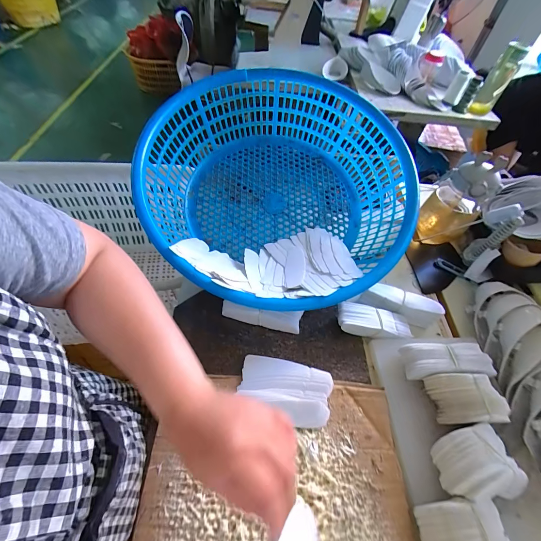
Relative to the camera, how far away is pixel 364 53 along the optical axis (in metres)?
1.40

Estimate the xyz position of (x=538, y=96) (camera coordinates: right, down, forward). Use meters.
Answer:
(1.197, -0.779, 1.255)

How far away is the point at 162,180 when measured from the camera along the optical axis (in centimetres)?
55.7

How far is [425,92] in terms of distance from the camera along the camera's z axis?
1157 millimetres

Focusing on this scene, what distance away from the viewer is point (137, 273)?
12.55 inches

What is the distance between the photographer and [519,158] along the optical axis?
57.80 inches

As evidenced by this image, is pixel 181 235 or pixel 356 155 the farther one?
pixel 356 155

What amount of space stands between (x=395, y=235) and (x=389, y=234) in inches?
0.73

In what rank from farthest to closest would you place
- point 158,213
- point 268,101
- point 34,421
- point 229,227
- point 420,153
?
point 420,153 > point 268,101 > point 229,227 > point 158,213 > point 34,421

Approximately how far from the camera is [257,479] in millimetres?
204

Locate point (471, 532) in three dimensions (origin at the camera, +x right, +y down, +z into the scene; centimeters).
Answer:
(22.7, 29.5, 31.6)

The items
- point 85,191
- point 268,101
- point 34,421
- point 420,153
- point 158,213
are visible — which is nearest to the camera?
point 34,421

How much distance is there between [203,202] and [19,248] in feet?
1.44

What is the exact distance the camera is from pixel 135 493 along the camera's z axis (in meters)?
0.33

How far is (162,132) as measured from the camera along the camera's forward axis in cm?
56.0

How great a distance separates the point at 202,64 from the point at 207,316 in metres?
2.33

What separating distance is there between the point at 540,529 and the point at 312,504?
29.7 cm

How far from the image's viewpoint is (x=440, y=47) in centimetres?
143.7

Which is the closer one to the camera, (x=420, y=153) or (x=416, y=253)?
(x=416, y=253)

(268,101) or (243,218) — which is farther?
(268,101)

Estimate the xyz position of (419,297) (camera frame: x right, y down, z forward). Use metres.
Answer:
(0.287, 0.053, 0.540)

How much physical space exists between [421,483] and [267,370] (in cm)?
25.4

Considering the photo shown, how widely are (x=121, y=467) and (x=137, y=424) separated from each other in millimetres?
89
